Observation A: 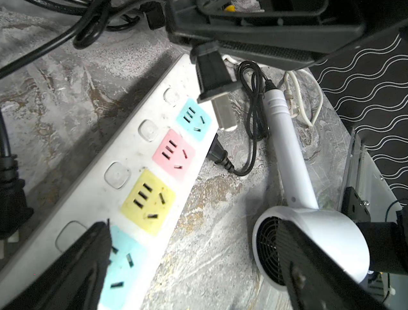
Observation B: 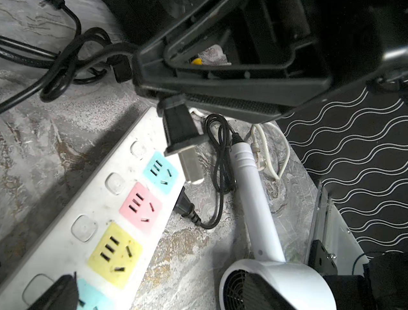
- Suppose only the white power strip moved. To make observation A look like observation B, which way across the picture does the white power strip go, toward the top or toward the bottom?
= toward the bottom
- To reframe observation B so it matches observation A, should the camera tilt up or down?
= down
